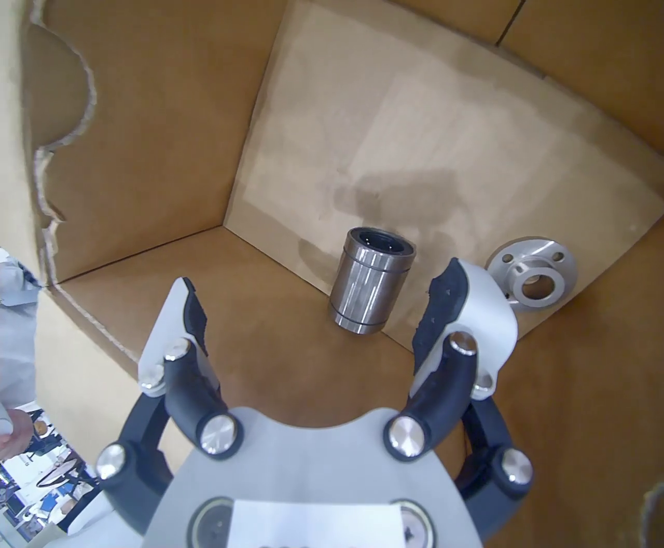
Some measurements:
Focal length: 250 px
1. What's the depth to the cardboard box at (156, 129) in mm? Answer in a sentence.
Its depth is about 152 millimetres.
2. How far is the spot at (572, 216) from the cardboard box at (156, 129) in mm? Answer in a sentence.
It comes to 272 millimetres.
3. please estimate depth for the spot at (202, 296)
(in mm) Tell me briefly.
Approximately 185 millimetres.
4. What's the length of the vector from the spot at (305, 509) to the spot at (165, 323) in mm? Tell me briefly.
78 millimetres or so.
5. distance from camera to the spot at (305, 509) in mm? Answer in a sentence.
The spot at (305, 509) sits about 45 millimetres away.
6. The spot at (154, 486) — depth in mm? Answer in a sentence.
It's about 58 millimetres away.
